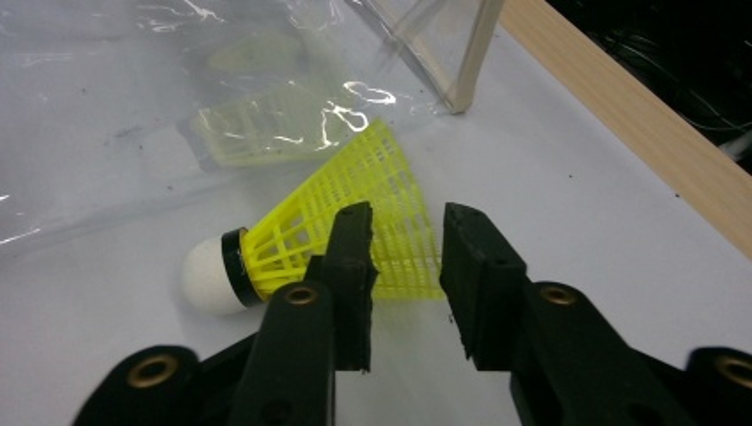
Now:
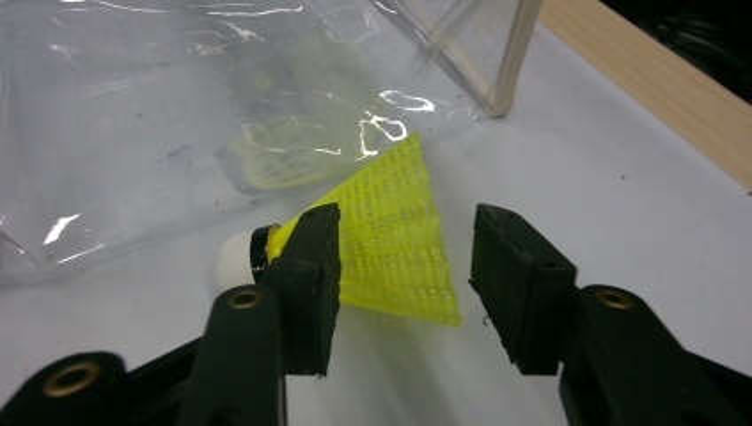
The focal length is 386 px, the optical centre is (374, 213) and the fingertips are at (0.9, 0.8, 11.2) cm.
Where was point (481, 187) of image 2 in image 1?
[440, 181]
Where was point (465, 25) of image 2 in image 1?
[429, 21]
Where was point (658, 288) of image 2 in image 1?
[598, 281]
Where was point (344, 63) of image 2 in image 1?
[308, 50]
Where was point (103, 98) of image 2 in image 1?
[40, 70]
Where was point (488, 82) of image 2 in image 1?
[450, 79]
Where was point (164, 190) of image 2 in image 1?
[111, 173]
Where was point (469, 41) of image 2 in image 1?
[432, 38]
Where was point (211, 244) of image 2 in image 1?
[165, 230]
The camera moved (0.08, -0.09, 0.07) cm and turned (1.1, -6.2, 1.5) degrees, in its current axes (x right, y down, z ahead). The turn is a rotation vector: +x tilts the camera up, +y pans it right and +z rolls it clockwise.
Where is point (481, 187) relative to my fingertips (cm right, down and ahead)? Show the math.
In image 1: (440, 181)
Lens distortion: small
With the camera's turn undone = (440, 181) rotated by (-1.1, 6.2, -1.5) degrees = (483, 185)
Shift in x = 483 - 481 = 2 px, too small to triangulate
Depth ≈ 17.5 cm
Right of the camera = (x - centre x) * depth / focal length = (481 - 374) * 17.5 / 386 = 4.9 cm
Down from the camera = (y - centre y) * depth / focal length = (187 - 213) * 17.5 / 386 = -1.2 cm
Offset = (right, down, depth) - fingertips = (4.9, -1.2, 17.5) - (0.9, 0.8, 11.2) = (4.0, -2.0, 6.3) cm
Between the fingers? no
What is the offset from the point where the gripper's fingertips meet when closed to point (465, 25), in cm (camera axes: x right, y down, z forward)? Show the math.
In image 1: (429, 21)
Lens distortion: small
With the camera's turn undone = (429, 21) rotated by (-1.1, 6.2, -1.5) degrees = (467, 24)
Shift in x = 467 - 465 = 2 px, too small to triangulate
Depth ≈ 22.0 cm
Right of the camera = (x - centre x) * depth / focal length = (465 - 374) * 22.0 / 386 = 5.2 cm
Down from the camera = (y - centre y) * depth / focal length = (25 - 213) * 22.0 / 386 = -10.7 cm
Offset = (right, down, depth) - fingertips = (5.2, -10.7, 22.0) - (0.9, 0.8, 11.2) = (4.3, -11.5, 10.8) cm
Between the fingers? no
